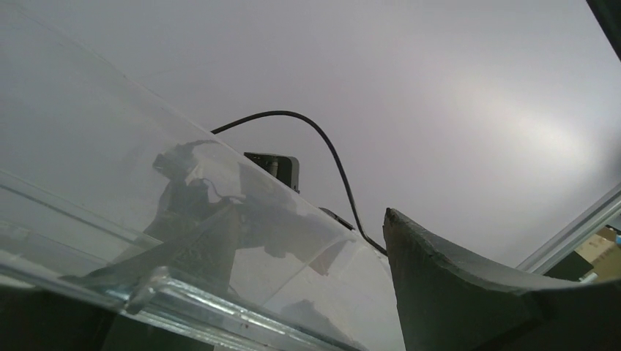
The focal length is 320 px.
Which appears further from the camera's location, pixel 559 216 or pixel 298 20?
pixel 559 216

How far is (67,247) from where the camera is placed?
248 millimetres

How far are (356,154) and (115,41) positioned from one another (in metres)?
0.410

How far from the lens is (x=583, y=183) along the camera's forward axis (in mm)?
651

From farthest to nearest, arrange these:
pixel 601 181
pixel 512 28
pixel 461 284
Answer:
pixel 601 181, pixel 512 28, pixel 461 284

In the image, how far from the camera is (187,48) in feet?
1.530

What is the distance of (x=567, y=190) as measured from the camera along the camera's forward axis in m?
0.653

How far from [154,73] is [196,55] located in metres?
0.070

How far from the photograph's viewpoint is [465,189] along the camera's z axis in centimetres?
61.4

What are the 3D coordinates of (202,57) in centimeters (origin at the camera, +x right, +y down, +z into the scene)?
(-16.6, -18.1, 47.3)

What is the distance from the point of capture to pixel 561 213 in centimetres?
67.6

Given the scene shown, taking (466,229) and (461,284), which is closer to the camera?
(461,284)

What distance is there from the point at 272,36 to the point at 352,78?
0.459ft

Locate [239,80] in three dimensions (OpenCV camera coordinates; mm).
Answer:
(-114, -151, 492)

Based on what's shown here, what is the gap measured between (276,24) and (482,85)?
0.361 m

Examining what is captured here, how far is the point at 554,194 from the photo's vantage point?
653 mm

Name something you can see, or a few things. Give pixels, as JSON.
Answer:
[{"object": "large clear plastic bin", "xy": [146, 241]}]

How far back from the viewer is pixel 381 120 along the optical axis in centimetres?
54.0
